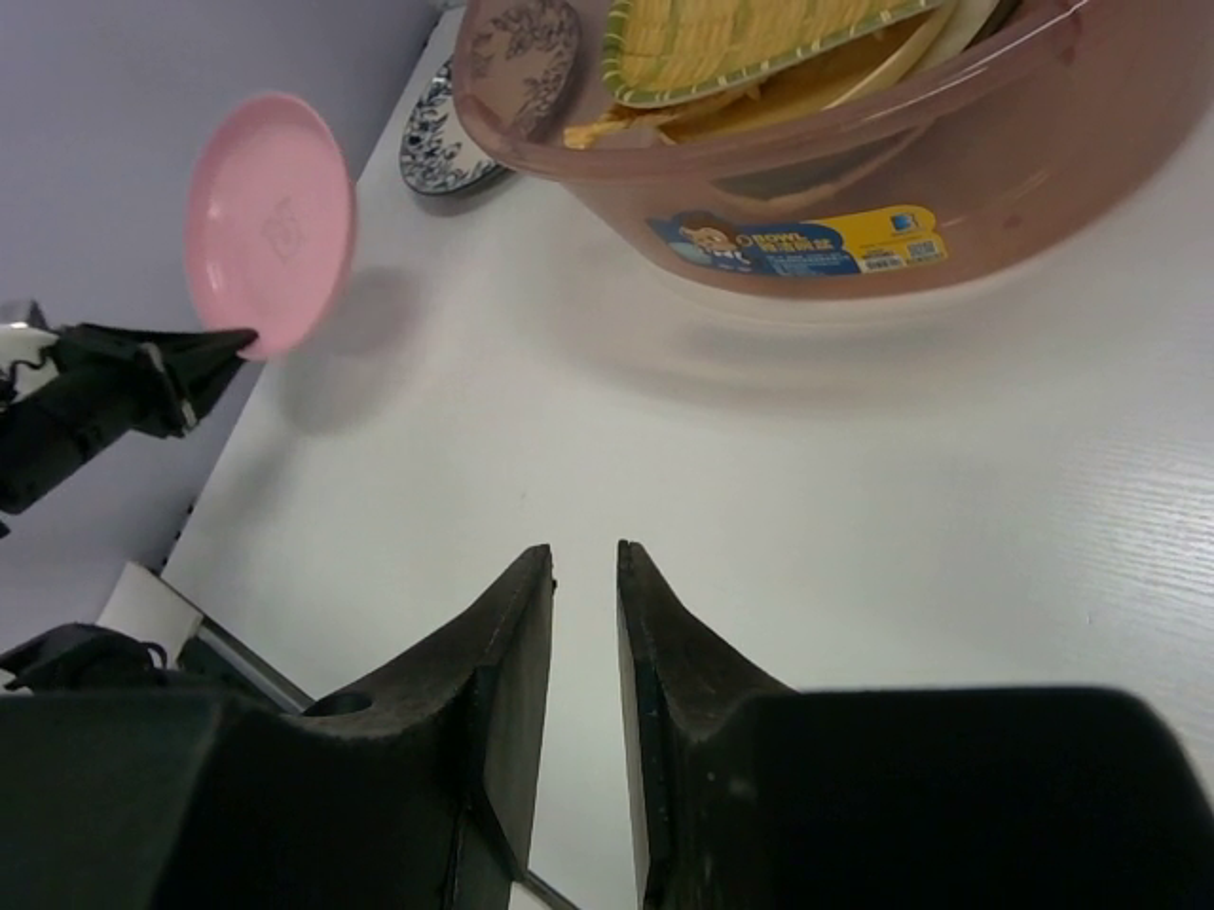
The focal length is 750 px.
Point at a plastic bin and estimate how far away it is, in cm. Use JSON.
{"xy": [934, 181], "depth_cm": 28.9}
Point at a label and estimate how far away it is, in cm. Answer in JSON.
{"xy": [896, 237], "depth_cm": 32.7}
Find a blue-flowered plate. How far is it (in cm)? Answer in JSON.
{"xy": [444, 162], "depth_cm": 71.2}
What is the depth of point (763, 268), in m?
0.386
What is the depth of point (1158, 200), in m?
0.338
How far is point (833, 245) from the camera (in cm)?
34.1
